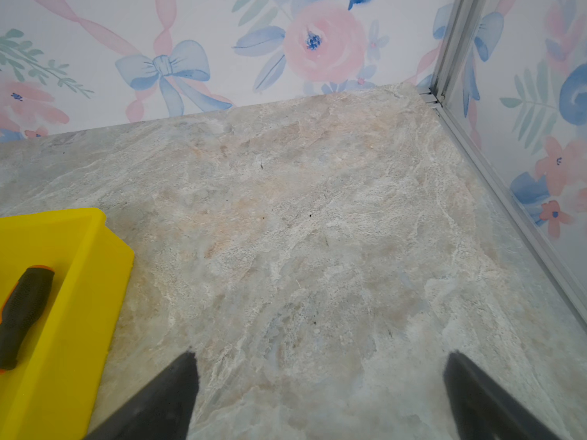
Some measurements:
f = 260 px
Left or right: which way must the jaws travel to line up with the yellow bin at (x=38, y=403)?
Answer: left
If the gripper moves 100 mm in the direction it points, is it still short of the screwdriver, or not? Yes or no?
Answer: yes
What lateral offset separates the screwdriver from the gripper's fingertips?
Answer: left 297 mm
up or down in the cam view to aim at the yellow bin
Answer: down
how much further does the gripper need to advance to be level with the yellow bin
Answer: roughly 50 mm
